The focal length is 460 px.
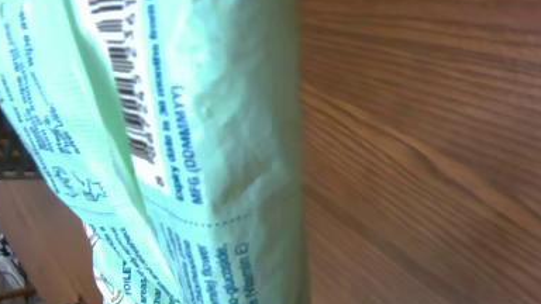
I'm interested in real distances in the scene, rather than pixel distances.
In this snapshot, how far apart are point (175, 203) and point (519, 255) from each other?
0.906 ft

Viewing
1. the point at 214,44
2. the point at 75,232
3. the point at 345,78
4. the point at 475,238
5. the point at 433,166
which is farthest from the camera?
the point at 75,232

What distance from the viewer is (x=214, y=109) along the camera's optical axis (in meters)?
0.064

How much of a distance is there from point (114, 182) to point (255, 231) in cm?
3.2

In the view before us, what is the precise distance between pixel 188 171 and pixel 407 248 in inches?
11.30

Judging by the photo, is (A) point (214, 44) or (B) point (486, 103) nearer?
(A) point (214, 44)

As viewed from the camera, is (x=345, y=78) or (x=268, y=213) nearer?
(x=268, y=213)

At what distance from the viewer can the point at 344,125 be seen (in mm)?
371

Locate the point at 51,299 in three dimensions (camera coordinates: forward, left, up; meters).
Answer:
(0.606, 0.299, -0.201)

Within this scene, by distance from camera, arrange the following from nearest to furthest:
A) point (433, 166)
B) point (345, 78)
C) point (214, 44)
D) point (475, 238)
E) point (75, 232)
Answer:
point (214, 44), point (475, 238), point (433, 166), point (345, 78), point (75, 232)

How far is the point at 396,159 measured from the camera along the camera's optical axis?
33.9cm

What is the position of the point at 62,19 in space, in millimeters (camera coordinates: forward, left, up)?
(74, 33, 21)

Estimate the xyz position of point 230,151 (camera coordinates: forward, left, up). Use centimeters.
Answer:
(6.6, 0.6, 0.0)

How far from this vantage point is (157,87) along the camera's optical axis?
6.4cm

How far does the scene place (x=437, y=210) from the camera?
0.314m

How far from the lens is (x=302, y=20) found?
414 mm

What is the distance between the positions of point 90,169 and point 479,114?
11.11 inches

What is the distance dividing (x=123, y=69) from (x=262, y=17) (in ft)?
0.071

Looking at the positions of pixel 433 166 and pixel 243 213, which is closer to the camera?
pixel 243 213

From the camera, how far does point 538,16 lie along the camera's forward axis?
0.974ft

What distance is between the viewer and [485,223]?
29.4cm

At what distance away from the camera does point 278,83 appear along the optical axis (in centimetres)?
7.0
